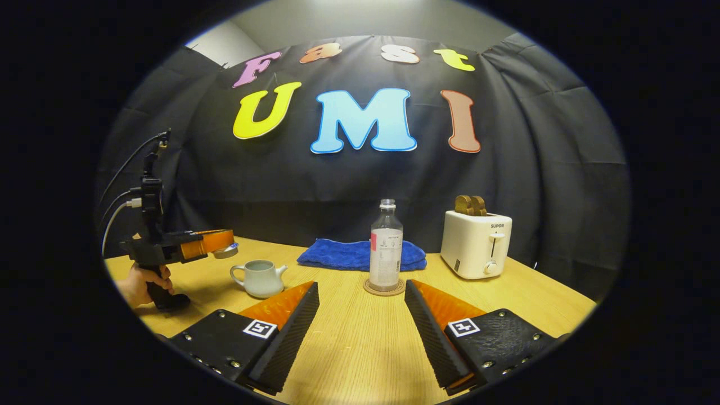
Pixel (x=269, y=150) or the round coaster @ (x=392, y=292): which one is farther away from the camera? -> Pixel (x=269, y=150), by depth.
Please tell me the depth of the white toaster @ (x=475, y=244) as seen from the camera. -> Estimated at 0.302 m.
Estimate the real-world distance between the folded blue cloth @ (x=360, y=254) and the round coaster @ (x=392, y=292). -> Looks like 0.179 m.
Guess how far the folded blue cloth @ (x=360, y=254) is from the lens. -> It's about 0.463 m away.
